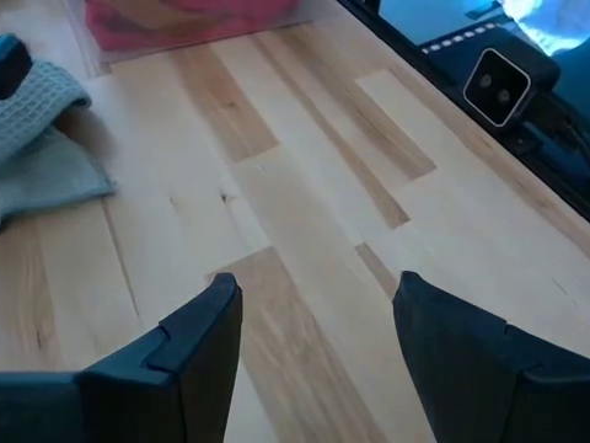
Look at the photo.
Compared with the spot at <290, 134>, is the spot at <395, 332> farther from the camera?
no
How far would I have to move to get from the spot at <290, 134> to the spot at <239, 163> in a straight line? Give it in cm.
~4.7 centimetres
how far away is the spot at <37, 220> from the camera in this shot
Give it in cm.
~26.2 centimetres
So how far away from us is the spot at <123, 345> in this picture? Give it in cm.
~21.7 centimetres
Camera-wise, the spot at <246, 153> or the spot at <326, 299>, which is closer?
the spot at <326, 299>
